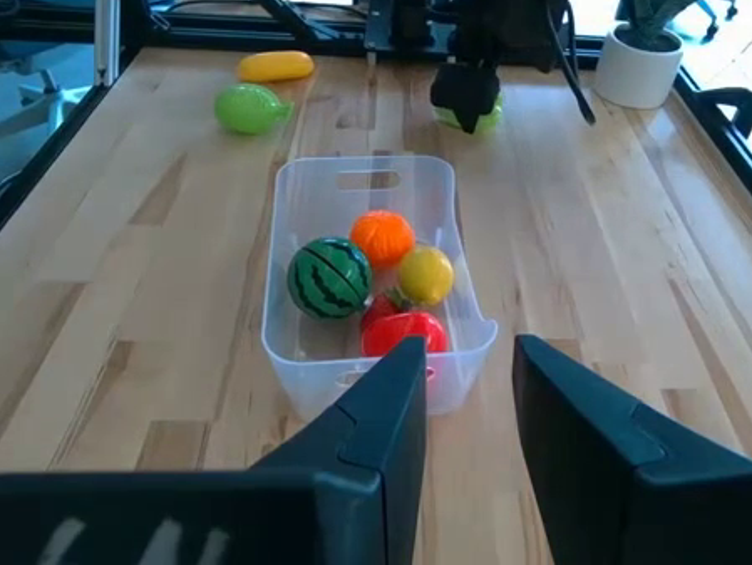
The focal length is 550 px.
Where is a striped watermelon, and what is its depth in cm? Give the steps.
Pixel: (329, 279)
Opposite edges: (288, 277), (372, 277)
Apparent size = 372 - 288 = 84 px
Actual size ~ 6.0 cm
Depth = focal length * actual size / apparent size = 550 * 6.0 / 84 = 39.3 cm
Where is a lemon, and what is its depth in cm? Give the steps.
Pixel: (426, 274)
Opposite edges: (399, 275), (454, 275)
Apparent size = 454 - 399 = 55 px
Actual size ~ 4.2 cm
Depth = focal length * actual size / apparent size = 550 * 4.2 / 55 = 42.0 cm
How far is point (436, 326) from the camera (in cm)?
36.6
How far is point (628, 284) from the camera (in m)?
0.471
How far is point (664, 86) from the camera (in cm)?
68.6
